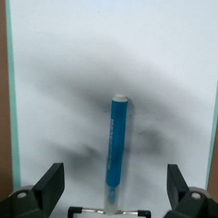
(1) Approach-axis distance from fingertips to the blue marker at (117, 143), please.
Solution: 4.6 centimeters.
